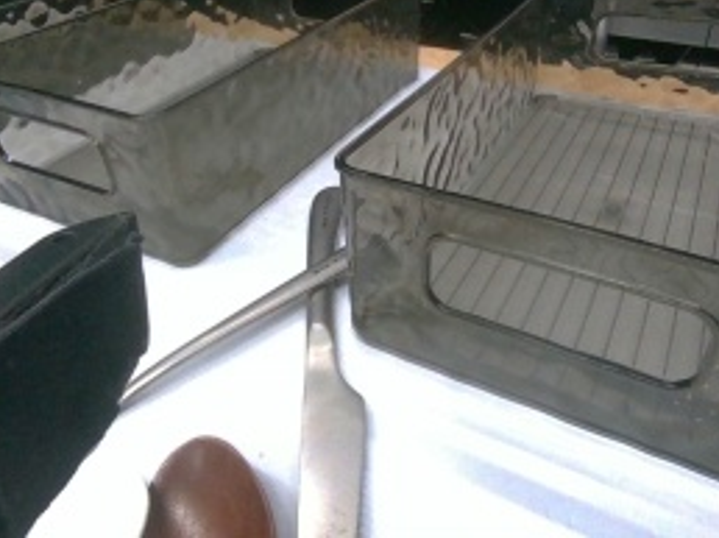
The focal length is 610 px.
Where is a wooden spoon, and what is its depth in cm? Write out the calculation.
Pixel: (207, 503)
Opposite edges: (151, 486), (260, 486)
Size in pixels = 260 - 151 = 109 px
True size ≈ 3.0 cm
Distance from the camera = focal length * true size / size in pixels = 610 * 3.0 / 109 = 16.8 cm
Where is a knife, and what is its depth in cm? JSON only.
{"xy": [333, 408], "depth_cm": 20.3}
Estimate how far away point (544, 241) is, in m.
0.17
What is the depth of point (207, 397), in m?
0.22
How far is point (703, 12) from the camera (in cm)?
34.5
